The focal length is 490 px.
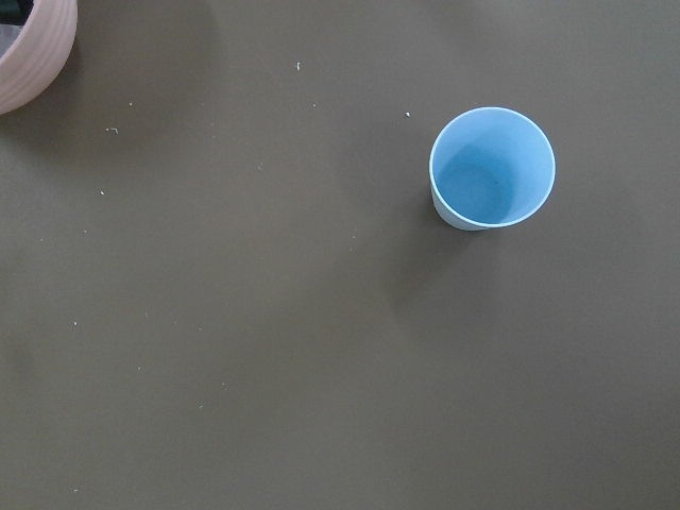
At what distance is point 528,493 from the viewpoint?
36.4 centimetres

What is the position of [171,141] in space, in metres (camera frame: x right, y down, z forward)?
(-0.141, -0.097, 0.413)

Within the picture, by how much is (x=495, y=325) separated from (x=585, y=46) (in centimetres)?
23.4

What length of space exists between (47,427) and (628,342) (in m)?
0.460

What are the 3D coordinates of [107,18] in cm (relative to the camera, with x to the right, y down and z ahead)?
(-20.3, -20.9, 42.9)

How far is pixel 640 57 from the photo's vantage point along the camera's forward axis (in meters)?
0.388

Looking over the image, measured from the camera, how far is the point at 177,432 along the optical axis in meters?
0.390

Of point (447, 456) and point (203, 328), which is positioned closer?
point (447, 456)

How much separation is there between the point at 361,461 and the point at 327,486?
0.105ft

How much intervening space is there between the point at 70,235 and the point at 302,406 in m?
0.239

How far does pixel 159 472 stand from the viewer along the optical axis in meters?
0.388

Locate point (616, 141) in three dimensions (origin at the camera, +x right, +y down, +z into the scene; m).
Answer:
(0.215, -0.090, 0.384)

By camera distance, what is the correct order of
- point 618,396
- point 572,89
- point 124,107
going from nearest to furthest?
1. point 618,396
2. point 572,89
3. point 124,107

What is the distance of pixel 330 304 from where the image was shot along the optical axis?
390 millimetres

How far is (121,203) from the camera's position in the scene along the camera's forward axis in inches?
16.20

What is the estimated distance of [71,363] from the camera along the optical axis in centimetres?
40.2

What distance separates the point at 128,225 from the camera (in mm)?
409

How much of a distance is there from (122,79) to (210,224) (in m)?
0.151

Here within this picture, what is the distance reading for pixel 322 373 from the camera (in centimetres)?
38.5

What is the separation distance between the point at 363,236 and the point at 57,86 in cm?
29.6

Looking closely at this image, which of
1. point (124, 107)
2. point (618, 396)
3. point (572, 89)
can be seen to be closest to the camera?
point (618, 396)
